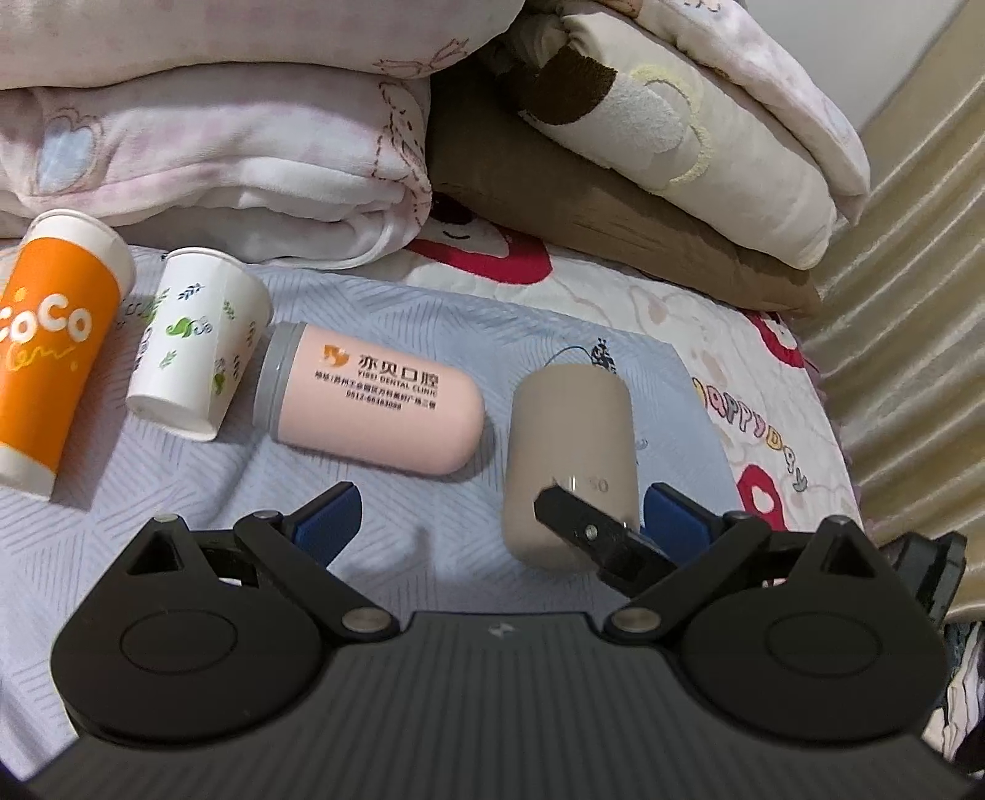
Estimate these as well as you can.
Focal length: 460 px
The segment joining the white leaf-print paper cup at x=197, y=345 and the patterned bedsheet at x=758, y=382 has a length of 626 mm.
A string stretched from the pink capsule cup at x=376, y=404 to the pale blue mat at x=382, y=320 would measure 110 mm.
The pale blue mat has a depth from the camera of 306 mm.
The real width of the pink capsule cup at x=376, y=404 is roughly 60 mm.
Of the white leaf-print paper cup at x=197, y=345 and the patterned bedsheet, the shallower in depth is the white leaf-print paper cup.
